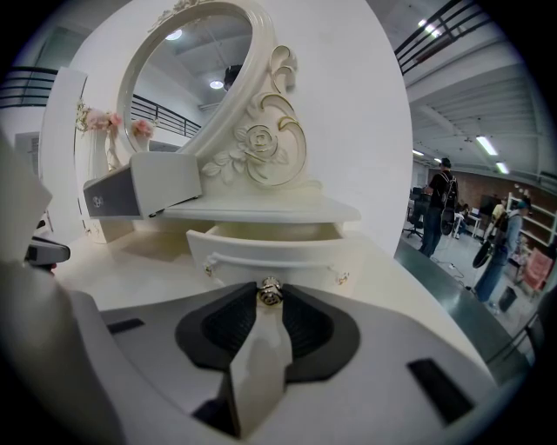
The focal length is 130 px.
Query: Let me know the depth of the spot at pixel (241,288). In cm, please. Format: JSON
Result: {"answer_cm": 9.4}
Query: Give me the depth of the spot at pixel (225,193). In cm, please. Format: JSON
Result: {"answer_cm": 26.2}
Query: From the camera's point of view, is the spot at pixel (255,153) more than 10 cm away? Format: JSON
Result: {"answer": true}
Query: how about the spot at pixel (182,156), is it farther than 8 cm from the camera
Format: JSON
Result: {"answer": true}
